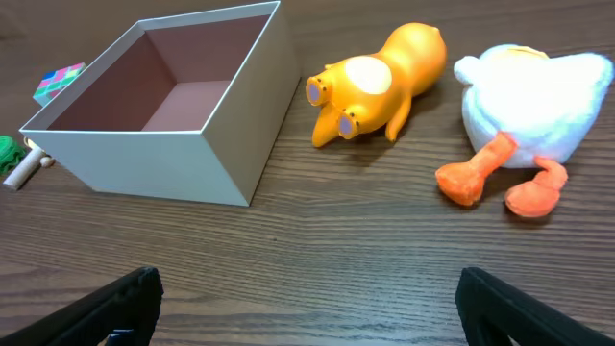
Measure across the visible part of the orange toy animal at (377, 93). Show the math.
Real size ≈ 13.1 cm
Edges: (315, 126), (445, 59)
Size in the image = √((445 − 315)² + (126 − 59)²) = 146 px
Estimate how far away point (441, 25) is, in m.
0.391
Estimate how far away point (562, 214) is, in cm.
21.0
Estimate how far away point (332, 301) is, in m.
0.208
